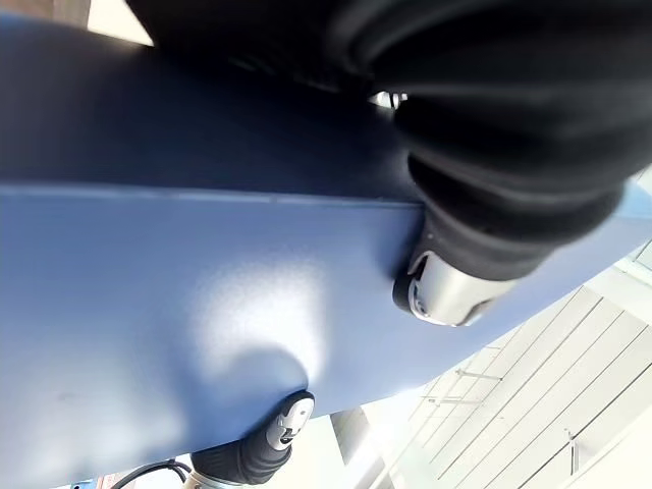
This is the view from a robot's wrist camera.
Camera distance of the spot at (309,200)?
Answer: The depth is 65 millimeters.
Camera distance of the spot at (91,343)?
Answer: The depth is 78 millimeters.
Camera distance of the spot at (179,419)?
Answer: The depth is 131 millimeters.
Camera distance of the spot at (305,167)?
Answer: The depth is 70 millimeters.
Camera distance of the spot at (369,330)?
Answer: The depth is 123 millimeters.
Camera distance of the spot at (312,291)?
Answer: The depth is 90 millimeters.
